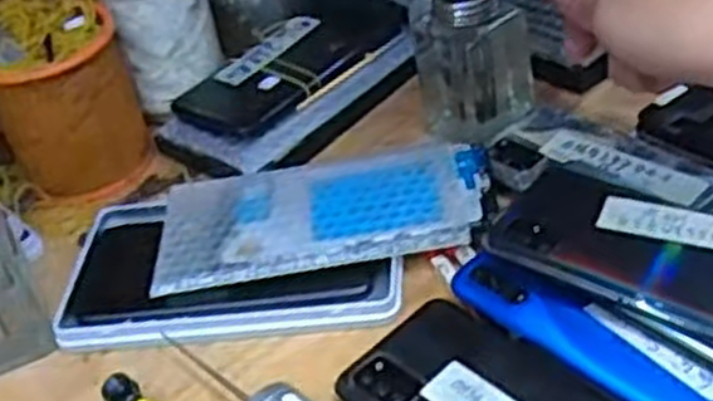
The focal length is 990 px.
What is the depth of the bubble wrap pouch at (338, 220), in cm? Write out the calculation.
Edges: (161, 242), (488, 187)
Physical span ≈ 18.2 cm
Apparent span = √((488 − 161)² + (242 − 187)²) = 332 px
Depth = focal length × physical span / apparent span = 990 × 18.2 / 332 = 54.3 cm
